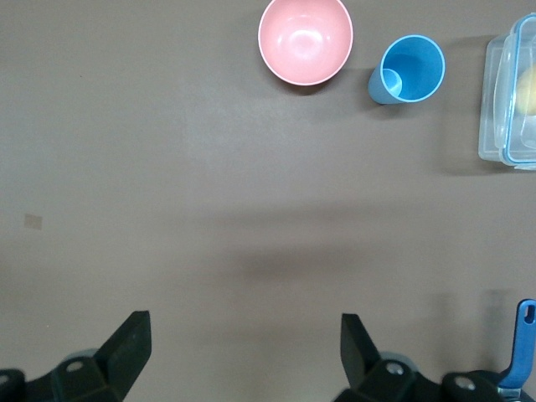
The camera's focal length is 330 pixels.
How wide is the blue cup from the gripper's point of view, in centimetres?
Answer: Around 8.7 centimetres across.
